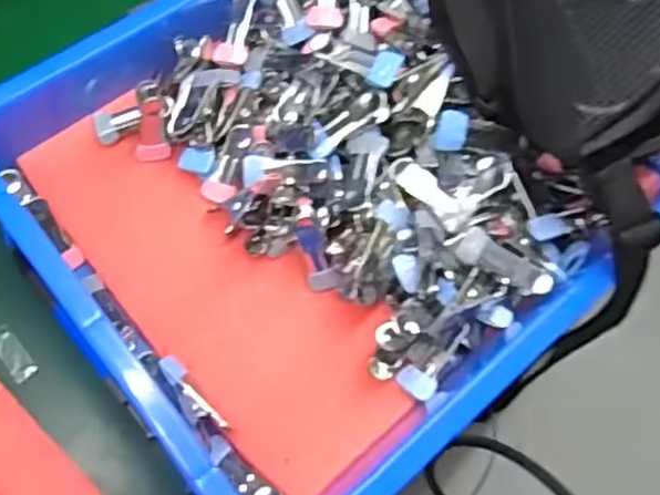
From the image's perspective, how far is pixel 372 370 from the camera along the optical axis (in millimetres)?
447

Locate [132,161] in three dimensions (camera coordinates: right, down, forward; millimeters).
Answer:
(-128, -55, 453)

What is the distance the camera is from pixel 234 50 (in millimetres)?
468

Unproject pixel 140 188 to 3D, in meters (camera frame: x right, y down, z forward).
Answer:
(-0.122, -0.037, 0.451)

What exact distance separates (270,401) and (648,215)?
0.224 m

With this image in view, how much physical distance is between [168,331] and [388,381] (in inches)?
5.08

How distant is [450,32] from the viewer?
448 mm

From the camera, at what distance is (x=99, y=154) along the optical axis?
0.445 m

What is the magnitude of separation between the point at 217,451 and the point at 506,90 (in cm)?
26.8

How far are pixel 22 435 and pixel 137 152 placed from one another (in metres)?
0.184

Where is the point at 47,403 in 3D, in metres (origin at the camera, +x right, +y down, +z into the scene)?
(-0.165, 0.092, 0.408)

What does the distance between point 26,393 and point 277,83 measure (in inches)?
9.66

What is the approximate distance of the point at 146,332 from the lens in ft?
1.388

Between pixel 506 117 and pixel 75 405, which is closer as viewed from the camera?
pixel 75 405

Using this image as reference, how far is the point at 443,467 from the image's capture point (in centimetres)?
123.5

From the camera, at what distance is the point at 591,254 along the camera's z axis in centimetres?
46.0

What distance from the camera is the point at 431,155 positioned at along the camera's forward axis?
18.40 inches

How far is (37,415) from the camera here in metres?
0.403
